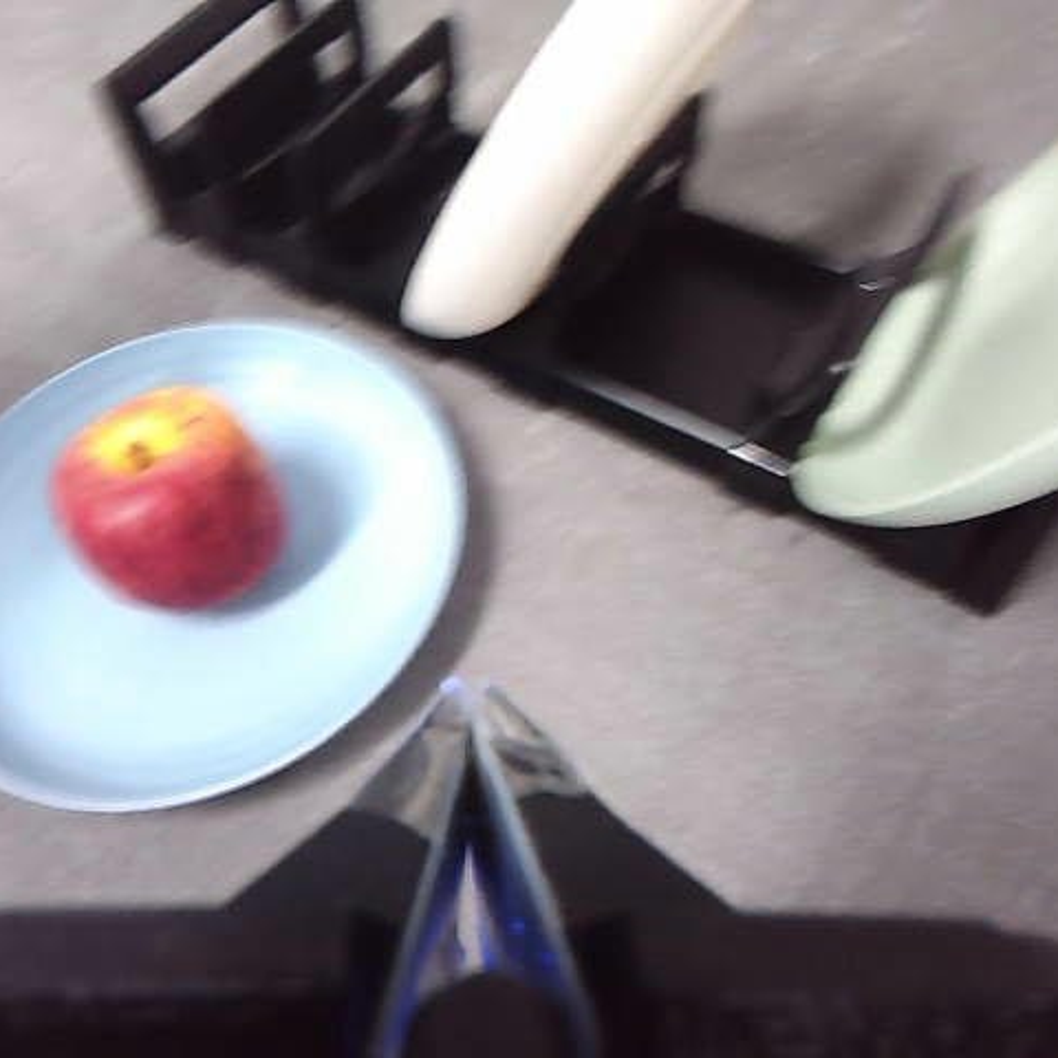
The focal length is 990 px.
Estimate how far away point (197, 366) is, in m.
0.409
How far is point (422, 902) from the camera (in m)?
0.087
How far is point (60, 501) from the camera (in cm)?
31.8
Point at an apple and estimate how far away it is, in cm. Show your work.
Location: (168, 501)
Opposite edges: (107, 414), (235, 593)
Size in pixels = √((235 - 107)² + (593 - 414)²) = 220 px
Physical size ≈ 7.2 cm
Depth = focal length · physical size / size in pixels = 990 · 7.2 / 220 = 32.4 cm
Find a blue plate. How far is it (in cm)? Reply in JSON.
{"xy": [73, 695], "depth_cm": 34.3}
